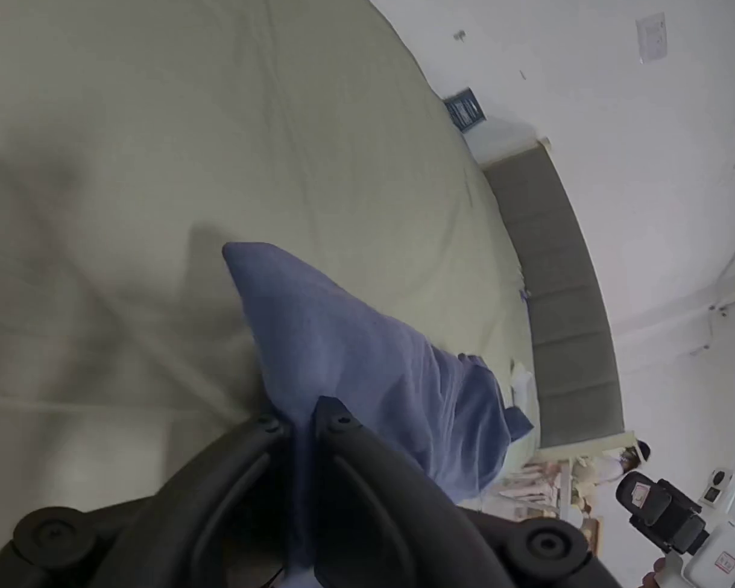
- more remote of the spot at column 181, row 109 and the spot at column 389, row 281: The spot at column 389, row 281
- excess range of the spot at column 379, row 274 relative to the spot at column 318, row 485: 20.9 cm
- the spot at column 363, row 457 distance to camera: 7.7 cm
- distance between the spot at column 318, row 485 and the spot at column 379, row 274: 22.2 cm
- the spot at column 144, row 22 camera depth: 12.3 cm
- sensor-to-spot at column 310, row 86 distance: 26.8 cm
